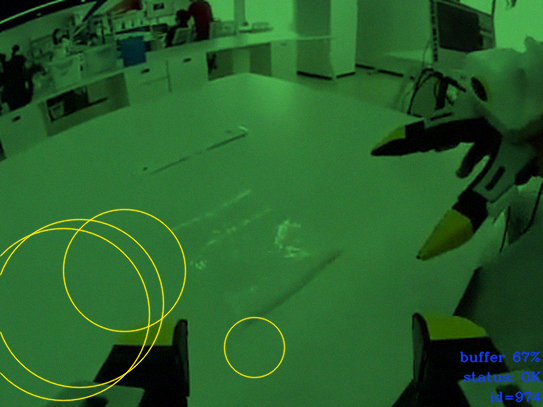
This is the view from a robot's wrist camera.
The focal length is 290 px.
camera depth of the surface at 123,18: 511.7 centimeters
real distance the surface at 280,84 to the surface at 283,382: 105.9 centimeters
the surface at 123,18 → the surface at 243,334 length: 735.0 centimeters
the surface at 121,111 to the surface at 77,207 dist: 62.6 centimeters
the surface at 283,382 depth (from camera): 24.5 centimeters
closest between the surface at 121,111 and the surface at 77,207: the surface at 77,207
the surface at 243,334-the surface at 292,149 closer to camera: the surface at 243,334
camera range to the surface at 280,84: 108.8 centimeters
